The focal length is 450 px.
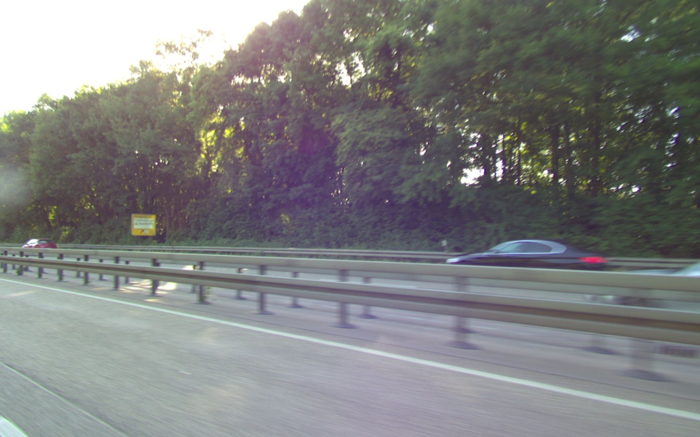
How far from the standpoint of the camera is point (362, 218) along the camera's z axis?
28168 millimetres

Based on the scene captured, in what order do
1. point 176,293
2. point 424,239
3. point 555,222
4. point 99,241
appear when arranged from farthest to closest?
point 99,241
point 424,239
point 555,222
point 176,293

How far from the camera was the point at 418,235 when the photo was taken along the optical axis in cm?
2523

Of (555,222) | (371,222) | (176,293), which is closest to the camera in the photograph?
(176,293)

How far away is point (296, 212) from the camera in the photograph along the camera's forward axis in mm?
31531

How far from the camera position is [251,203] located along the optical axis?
34.9 metres

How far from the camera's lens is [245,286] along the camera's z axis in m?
8.23

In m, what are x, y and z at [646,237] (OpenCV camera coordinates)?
(12.11, 0.78, 19.47)

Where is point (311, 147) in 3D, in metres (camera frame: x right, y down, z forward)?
(-2.94, -5.14, 33.63)

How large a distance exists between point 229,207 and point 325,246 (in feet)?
42.5

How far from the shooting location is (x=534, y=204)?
22625mm

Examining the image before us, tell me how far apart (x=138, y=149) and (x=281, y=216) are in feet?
47.8

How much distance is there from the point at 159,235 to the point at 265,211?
95.5 feet

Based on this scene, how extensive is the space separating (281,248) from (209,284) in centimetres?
2098

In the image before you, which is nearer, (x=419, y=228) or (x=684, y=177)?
(x=684, y=177)

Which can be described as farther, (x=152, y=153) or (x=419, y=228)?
(x=152, y=153)

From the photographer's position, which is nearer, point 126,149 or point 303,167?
point 303,167

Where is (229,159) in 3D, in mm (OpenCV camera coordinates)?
(-9433, -4475, 34772)

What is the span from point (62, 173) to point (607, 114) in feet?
176

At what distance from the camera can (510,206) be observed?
22855mm

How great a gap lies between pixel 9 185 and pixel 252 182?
4102 cm

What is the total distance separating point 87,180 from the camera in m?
45.7

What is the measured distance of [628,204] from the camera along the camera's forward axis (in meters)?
19.5
